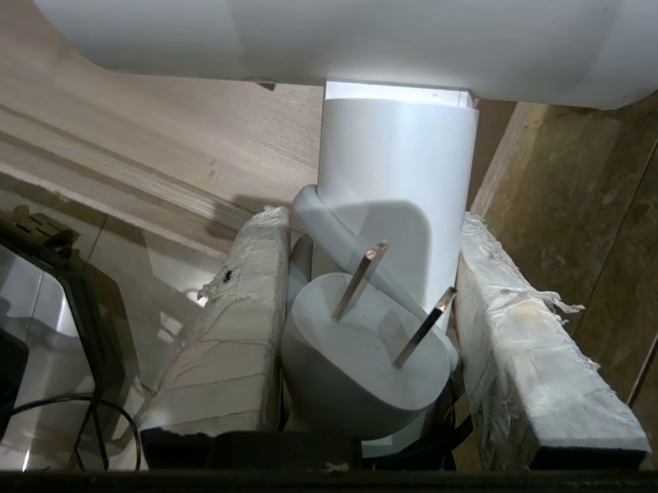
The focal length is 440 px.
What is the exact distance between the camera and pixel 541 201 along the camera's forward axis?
54.7 cm

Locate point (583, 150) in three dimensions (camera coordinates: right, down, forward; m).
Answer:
(0.295, -0.111, 0.504)

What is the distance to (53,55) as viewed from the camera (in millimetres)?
505

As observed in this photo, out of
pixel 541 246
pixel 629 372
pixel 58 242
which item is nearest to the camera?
pixel 629 372

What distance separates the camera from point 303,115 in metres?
0.542

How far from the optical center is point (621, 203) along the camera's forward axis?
0.413 metres

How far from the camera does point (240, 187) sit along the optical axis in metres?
0.541

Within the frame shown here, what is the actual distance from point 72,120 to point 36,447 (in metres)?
0.396

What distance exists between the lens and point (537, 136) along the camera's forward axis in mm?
618

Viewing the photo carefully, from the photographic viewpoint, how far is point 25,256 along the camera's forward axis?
0.533m

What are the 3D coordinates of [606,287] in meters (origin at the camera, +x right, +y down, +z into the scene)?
(0.250, 0.037, 0.391)

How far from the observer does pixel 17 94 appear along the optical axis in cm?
50.4

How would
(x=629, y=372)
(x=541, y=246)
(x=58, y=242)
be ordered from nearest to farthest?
1. (x=629, y=372)
2. (x=541, y=246)
3. (x=58, y=242)

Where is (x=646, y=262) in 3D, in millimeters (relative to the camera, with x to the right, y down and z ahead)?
(263, 13, 359)

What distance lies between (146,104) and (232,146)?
11.2 centimetres

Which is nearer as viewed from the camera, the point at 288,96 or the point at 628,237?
the point at 628,237

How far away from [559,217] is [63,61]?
1.969ft

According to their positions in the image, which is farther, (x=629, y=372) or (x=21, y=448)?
(x=21, y=448)

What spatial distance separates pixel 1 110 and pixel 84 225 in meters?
0.282

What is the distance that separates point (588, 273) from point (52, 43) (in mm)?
631

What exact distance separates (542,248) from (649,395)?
0.723ft

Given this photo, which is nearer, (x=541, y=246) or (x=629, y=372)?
(x=629, y=372)

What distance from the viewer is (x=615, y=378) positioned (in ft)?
1.131
